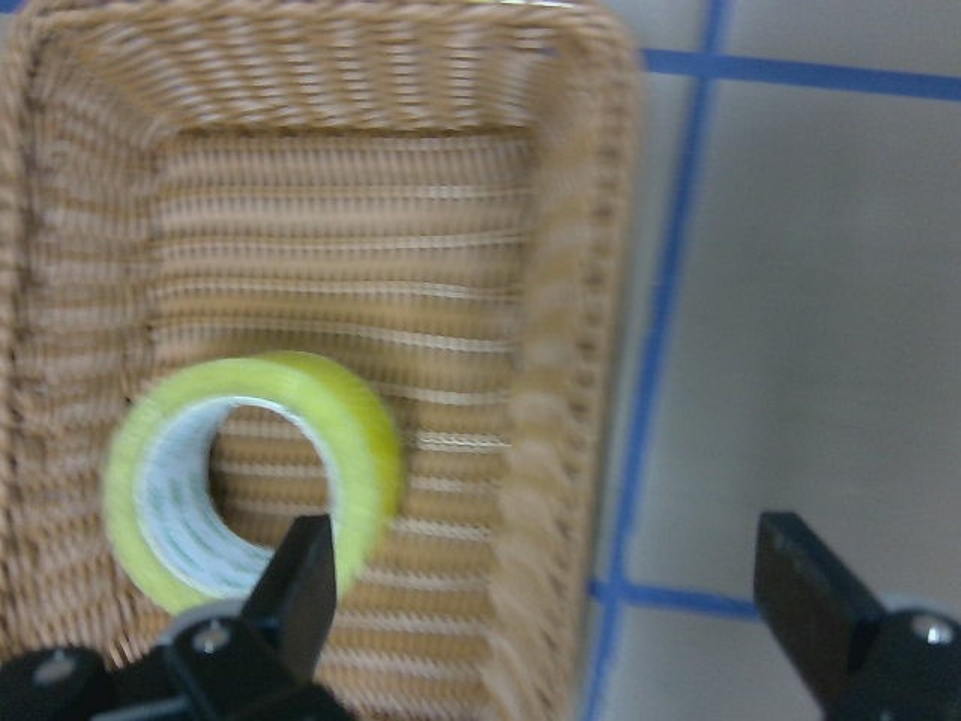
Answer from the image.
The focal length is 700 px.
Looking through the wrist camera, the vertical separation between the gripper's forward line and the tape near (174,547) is 0.060 metres down.
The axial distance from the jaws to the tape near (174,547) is 0.105 metres.
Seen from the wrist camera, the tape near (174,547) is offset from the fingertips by 0.140 metres to the left.
